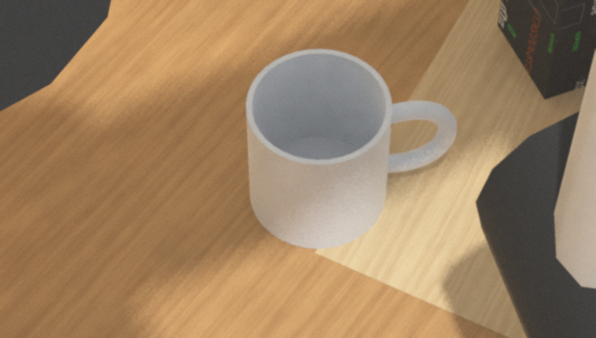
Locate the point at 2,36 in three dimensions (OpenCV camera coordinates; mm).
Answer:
(-58, -26, 325)

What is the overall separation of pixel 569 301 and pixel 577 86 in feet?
1.15

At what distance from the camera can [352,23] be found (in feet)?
3.19

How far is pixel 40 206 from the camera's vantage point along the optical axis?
2.945 feet

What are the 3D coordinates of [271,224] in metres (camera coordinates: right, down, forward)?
(-0.014, 0.030, 0.879)

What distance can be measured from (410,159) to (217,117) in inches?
4.65

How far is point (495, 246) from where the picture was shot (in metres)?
0.65

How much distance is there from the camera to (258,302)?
2.829 feet

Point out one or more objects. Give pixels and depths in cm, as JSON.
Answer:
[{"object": "mug", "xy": [323, 126], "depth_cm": 91.1}]

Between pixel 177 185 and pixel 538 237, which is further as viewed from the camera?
pixel 177 185

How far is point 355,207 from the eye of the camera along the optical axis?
0.86m

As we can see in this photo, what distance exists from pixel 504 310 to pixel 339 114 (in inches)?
5.50

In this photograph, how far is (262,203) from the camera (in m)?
0.87

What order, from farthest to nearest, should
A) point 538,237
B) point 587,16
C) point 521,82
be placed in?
point 521,82
point 587,16
point 538,237

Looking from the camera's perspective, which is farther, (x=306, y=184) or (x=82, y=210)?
(x=82, y=210)

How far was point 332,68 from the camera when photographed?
0.87 meters

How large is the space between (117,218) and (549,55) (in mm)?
253

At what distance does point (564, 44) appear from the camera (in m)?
0.90
